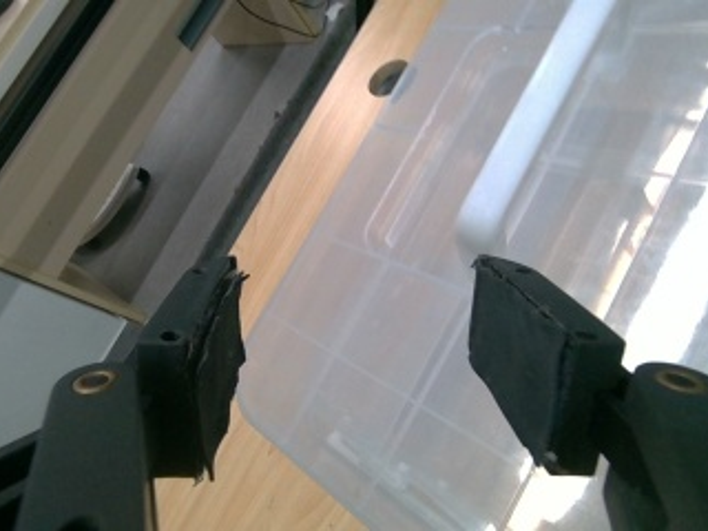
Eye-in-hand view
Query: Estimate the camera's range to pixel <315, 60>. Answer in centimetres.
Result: ~159.0 centimetres.
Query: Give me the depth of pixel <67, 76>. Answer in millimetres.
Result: ~1141 millimetres.
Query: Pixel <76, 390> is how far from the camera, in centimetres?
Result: ~6.3 centimetres.
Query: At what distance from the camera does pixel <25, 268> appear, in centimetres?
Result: ~117.8 centimetres.
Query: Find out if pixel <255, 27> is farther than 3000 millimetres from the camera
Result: No.
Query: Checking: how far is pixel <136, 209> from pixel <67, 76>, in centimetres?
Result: ~67.9 centimetres.
